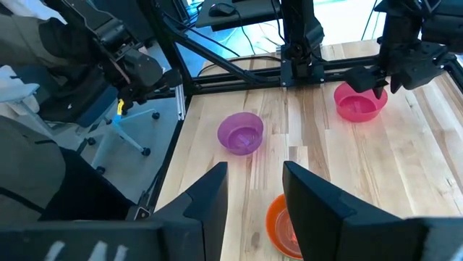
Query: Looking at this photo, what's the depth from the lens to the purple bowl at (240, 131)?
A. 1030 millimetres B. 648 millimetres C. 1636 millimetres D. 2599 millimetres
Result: B
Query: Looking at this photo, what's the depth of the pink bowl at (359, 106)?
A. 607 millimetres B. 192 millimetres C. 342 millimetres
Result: A
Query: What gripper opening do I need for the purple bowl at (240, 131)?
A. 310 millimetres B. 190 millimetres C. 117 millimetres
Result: C
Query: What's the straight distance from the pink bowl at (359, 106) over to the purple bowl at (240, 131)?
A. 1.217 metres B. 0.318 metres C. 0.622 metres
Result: B
